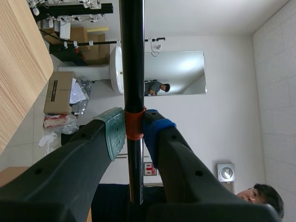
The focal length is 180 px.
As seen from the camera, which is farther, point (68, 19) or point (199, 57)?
point (199, 57)

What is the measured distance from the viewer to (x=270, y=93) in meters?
2.092

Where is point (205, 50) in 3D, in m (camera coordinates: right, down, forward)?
(0.731, -0.801, 2.427)

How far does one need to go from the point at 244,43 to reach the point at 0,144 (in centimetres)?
276.4

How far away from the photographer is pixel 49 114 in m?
1.800

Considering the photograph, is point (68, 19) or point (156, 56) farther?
point (156, 56)

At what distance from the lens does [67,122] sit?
5.914ft

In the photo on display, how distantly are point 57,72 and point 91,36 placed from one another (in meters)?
0.620

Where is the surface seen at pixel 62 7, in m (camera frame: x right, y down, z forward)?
(-0.758, -0.887, 1.544)

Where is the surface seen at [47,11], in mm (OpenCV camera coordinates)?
(-897, -858, 1548)

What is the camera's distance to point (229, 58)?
7.903 ft

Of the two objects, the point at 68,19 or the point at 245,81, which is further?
the point at 245,81

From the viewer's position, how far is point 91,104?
2.336 m

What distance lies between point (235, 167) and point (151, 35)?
2.033m

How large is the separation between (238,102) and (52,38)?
2.277 m

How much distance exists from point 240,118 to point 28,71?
2410mm

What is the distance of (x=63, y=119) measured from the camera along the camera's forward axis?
5.855ft

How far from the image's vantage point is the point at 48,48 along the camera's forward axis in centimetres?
183.1

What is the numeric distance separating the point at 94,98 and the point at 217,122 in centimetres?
163.1

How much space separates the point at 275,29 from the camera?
196.5 centimetres

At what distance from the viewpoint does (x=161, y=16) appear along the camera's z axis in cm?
196.6
